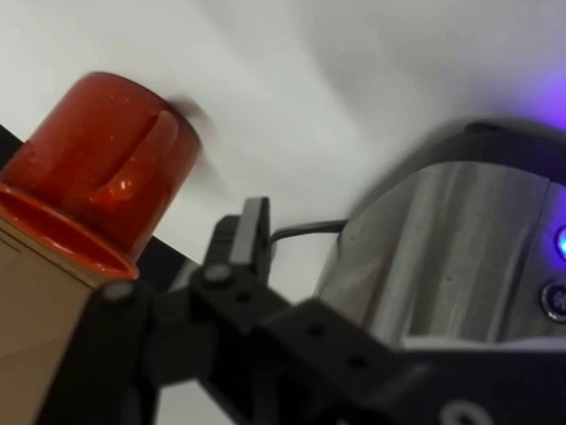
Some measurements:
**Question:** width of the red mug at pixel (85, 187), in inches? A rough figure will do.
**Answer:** 3 in

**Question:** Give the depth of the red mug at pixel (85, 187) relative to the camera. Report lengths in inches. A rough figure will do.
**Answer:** 10 in

